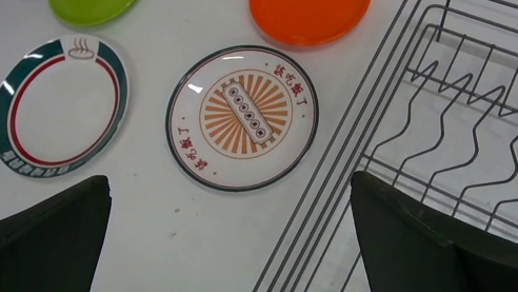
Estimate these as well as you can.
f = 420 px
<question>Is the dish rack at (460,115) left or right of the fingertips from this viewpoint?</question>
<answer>Right.</answer>
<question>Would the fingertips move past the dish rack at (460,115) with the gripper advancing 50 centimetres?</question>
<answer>Yes.</answer>
